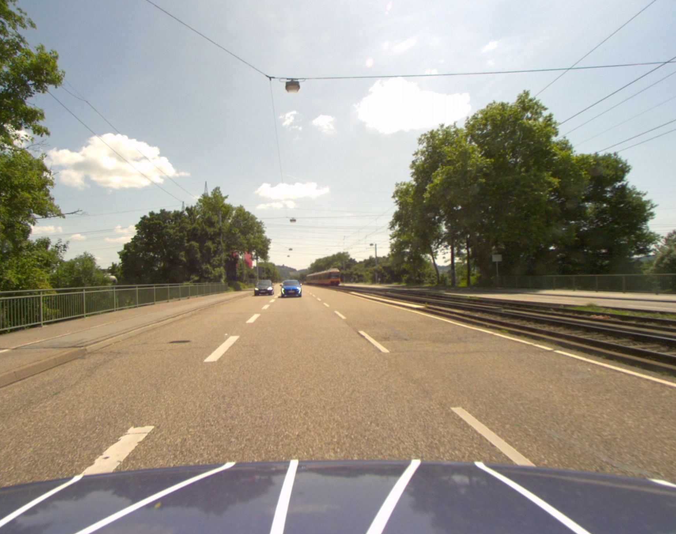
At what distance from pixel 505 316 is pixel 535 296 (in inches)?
604

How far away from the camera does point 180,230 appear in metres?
42.5

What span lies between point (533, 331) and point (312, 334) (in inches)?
272

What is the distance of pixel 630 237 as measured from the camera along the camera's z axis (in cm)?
4182

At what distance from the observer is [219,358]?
7297mm

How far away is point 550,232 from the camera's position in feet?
119

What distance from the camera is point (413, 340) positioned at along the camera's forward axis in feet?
31.4

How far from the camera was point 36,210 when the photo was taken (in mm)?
14409

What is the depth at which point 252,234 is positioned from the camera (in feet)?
179

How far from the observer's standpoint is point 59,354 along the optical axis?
716cm

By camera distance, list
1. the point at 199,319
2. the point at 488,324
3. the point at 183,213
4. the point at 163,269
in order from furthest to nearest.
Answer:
the point at 163,269 → the point at 183,213 → the point at 199,319 → the point at 488,324

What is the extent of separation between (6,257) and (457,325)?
58.1 ft

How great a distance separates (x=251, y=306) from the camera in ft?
68.1

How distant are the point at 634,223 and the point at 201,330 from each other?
49.7 m

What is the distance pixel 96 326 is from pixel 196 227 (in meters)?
34.3

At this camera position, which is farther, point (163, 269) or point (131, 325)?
point (163, 269)

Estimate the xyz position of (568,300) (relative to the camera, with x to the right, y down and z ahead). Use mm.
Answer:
(14265, 2169, 24804)

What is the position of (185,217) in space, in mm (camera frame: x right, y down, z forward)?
(-19883, -6283, 44447)

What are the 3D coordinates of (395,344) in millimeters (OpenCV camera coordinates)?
(1326, 1920, 9043)

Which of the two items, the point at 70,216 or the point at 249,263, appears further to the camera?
the point at 249,263

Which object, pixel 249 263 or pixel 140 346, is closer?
pixel 140 346

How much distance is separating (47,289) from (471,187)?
34.9 meters

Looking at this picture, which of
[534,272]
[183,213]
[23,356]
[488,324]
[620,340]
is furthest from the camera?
[183,213]
